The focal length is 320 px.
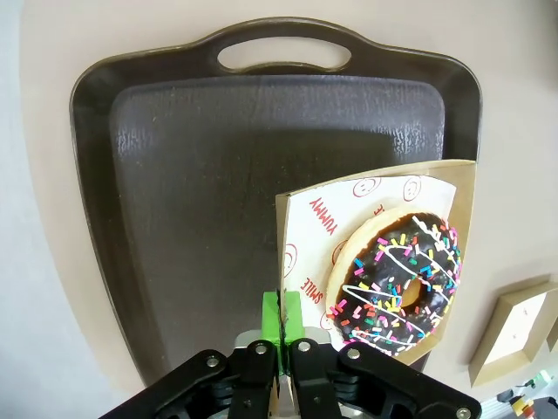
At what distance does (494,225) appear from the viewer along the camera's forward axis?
0.809 ft

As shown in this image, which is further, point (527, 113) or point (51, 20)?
point (527, 113)

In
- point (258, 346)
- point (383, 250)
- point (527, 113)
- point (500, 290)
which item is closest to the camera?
point (258, 346)

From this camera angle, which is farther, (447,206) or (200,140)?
(200,140)

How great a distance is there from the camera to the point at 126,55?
0.551 feet

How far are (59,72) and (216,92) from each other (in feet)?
0.428

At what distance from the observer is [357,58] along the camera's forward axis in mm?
181

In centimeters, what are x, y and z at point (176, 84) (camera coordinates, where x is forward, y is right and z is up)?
(19.3, -6.9, 8.7)

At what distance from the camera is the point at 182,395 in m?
0.079

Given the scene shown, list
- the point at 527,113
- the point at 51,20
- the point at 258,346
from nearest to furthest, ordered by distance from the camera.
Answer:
1. the point at 258,346
2. the point at 51,20
3. the point at 527,113

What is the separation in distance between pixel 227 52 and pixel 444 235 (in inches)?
6.70

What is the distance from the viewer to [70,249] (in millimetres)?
232

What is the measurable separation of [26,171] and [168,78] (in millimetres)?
153

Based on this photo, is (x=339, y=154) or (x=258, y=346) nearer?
(x=258, y=346)

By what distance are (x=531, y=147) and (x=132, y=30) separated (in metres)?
0.348

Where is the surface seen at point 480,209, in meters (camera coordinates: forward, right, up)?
(0.240, 0.179, 0.005)

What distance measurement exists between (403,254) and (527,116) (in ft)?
0.678

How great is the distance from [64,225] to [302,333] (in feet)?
0.738

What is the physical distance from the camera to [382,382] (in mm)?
82

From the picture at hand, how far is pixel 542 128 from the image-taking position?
0.709 feet

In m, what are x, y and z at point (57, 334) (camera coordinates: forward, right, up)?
(0.265, -0.240, -0.131)

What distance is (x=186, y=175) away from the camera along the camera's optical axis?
0.709 ft

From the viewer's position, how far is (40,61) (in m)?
0.178
